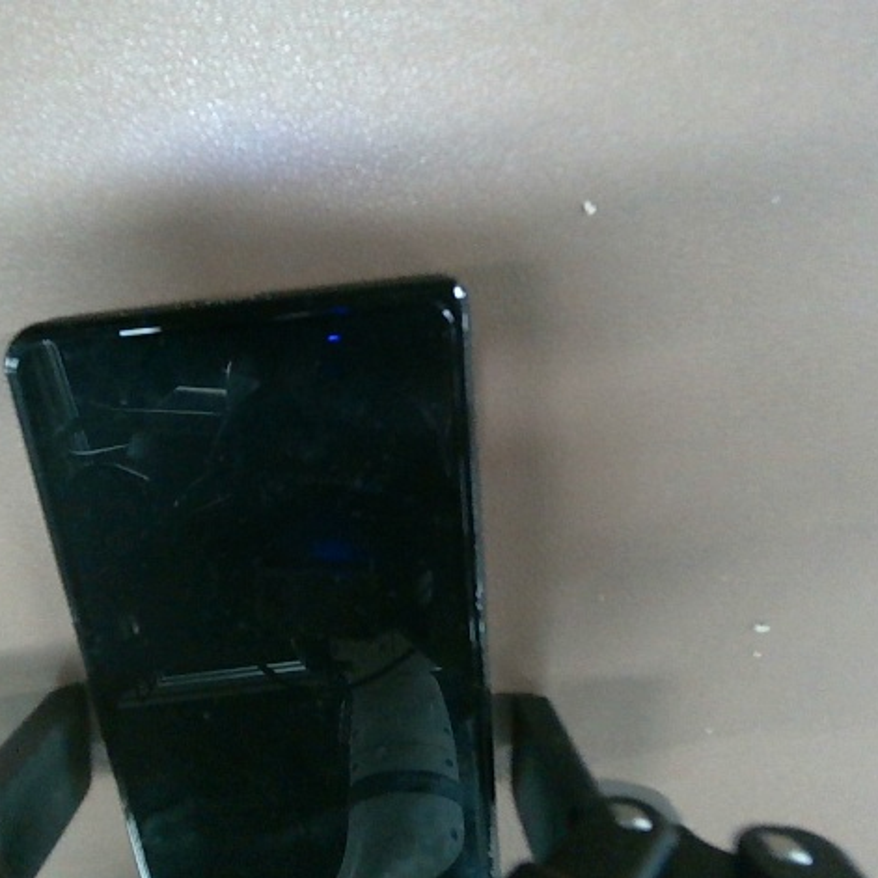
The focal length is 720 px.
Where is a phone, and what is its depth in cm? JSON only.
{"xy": [254, 461], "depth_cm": 10.9}
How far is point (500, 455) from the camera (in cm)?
12.5
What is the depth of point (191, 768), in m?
0.13
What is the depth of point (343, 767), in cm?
12.6
